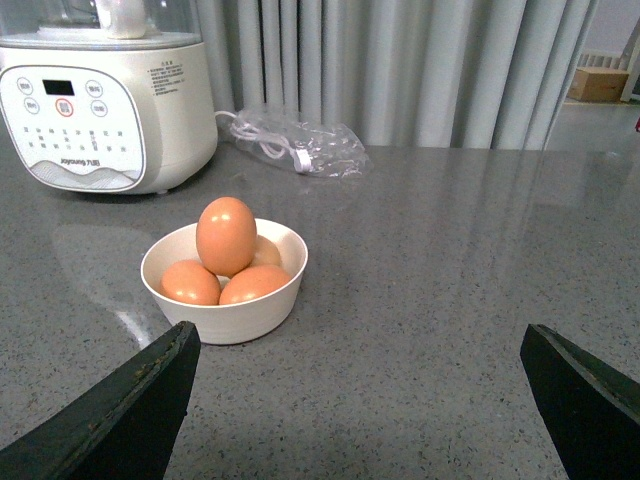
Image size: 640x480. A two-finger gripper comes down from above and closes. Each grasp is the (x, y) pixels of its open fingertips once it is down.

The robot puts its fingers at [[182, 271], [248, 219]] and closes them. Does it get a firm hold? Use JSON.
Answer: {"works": true}

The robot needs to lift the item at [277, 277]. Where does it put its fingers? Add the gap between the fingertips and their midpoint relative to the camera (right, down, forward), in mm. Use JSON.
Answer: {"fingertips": [[195, 317], [202, 364]], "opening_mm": 45, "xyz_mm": [-80, 62, 259]}

